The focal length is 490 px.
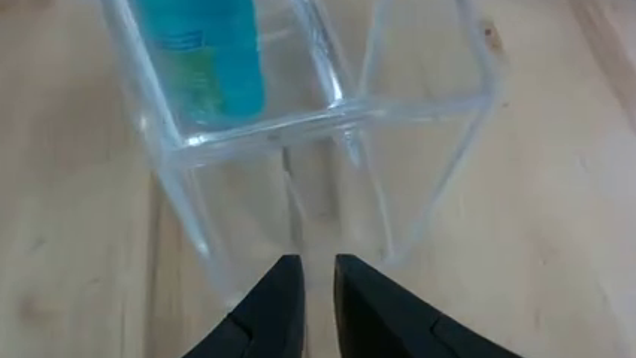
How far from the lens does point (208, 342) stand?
65 mm

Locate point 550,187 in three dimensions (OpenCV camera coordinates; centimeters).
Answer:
(7.4, 0.3, 16.1)

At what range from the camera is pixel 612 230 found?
154 mm

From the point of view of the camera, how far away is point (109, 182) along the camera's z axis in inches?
6.09

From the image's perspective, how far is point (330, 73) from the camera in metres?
0.18

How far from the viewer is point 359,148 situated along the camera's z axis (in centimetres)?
16.5

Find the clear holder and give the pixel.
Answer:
[297,97]

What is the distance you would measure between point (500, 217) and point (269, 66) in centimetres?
9.6

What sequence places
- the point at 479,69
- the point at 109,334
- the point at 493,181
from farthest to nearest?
the point at 479,69 → the point at 493,181 → the point at 109,334

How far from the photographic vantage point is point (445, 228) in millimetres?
152

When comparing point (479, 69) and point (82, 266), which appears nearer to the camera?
point (82, 266)

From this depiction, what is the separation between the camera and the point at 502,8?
0.20m

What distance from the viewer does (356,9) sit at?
0.652ft

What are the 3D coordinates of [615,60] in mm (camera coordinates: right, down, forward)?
(109, -44, 189)

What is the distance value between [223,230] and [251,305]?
73 millimetres

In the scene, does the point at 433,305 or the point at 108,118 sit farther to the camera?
the point at 108,118

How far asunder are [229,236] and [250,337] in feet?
0.27

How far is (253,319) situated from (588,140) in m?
0.14
